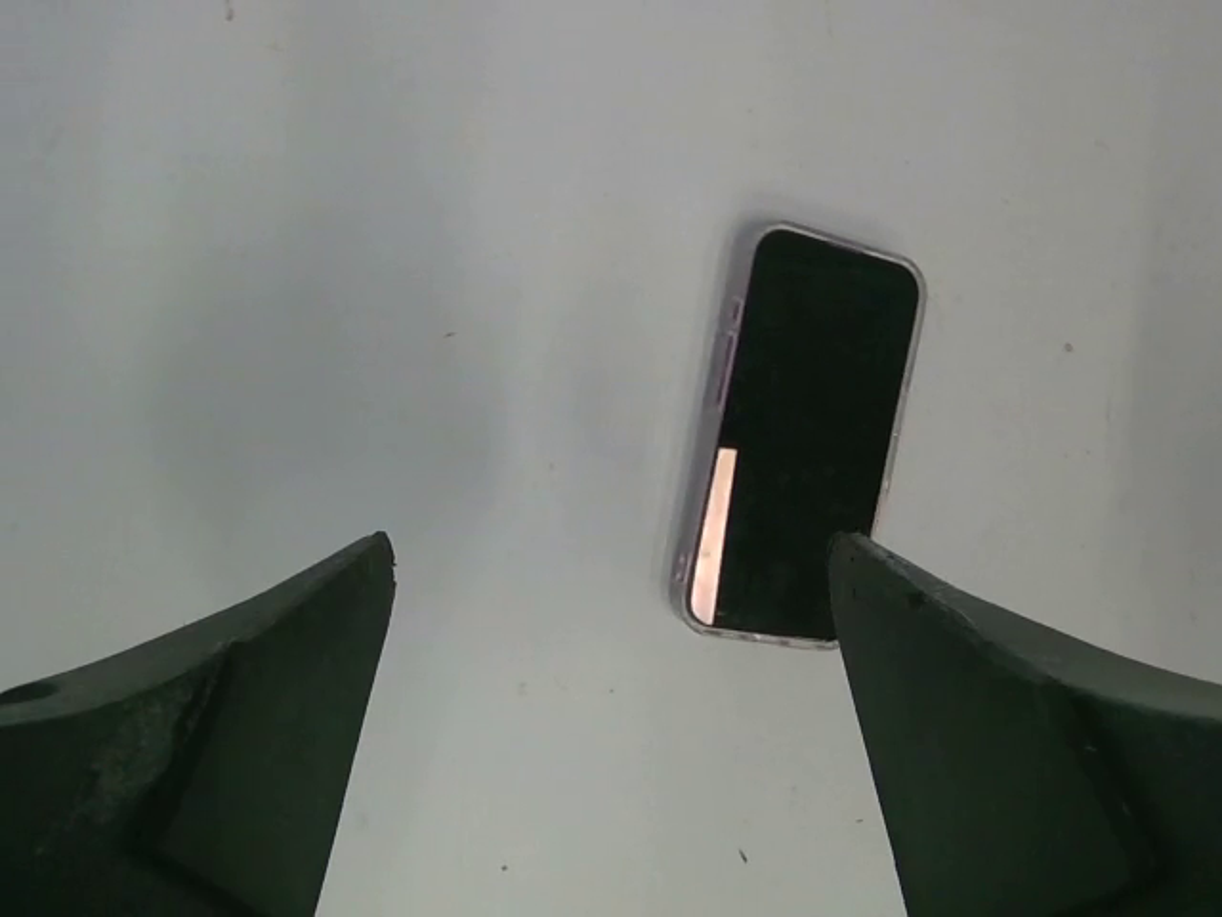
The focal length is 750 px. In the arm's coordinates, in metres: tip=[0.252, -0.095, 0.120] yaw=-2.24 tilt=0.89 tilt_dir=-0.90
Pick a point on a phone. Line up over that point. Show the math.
Phone: at (821, 319)
Where the gripper would land: (527, 509)
Offset right in the picture: about 0.108 m
Offset up in the picture: about 0.066 m
Picture right, in the arm's axes = (cos(yaw), sin(yaw)) = (cos(-2.24), sin(-2.24)) = (-0.620, -0.784)
Picture up, in the arm's axes = (-sin(yaw), cos(yaw)) = (0.784, -0.620)
Move = offset right * picture right + offset up * picture up = 0.108 * (-0.620, -0.784) + 0.066 * (0.784, -0.620) = (-0.015, -0.126) m
New position = tip + move = (0.252, -0.095) + (-0.015, -0.126) = (0.237, -0.221) m
Length of the move = sqrt((-0.015)^2 + (-0.126)^2) = 0.127 m
Lined up before the move (within 0.02 m)? 0.127 >= 0.02, so no
